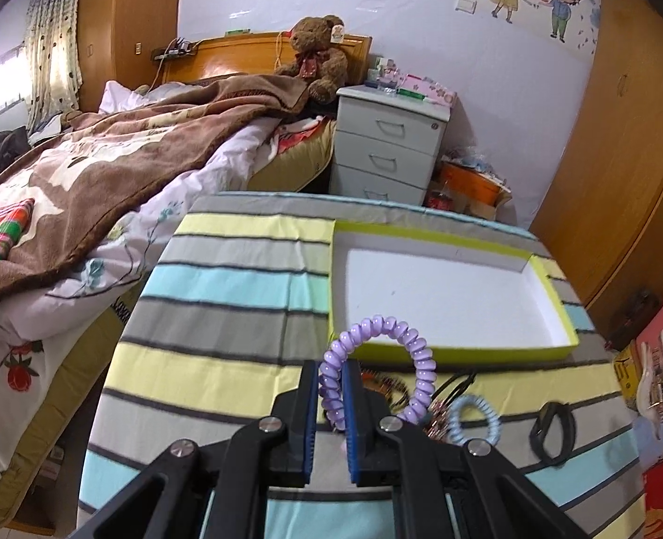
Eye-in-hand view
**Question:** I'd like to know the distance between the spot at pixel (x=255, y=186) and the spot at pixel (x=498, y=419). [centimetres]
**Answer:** About 76.4 centimetres.

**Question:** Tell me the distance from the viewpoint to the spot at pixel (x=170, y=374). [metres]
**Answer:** About 0.192 metres.

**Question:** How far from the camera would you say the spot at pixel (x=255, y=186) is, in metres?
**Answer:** About 0.764 metres.

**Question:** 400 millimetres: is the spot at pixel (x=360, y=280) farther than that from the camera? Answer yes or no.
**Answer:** No.

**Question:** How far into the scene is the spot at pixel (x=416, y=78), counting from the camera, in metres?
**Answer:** About 1.030 metres.

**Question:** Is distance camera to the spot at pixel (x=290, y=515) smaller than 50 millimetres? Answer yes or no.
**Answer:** No.

